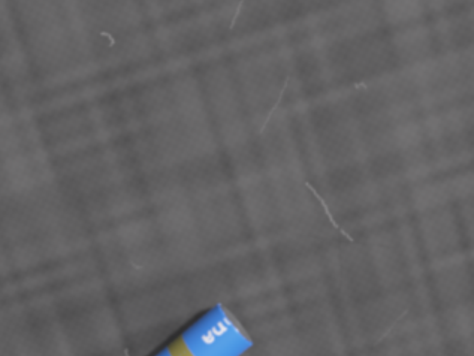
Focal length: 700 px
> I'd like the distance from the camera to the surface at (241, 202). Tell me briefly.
Estimated at 194mm.
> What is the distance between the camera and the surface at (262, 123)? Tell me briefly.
193mm or so.
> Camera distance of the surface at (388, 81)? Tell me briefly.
About 194mm.
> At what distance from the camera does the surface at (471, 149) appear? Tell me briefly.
Around 198mm.
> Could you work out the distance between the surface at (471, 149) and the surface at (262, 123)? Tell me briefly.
I'd say 58mm.
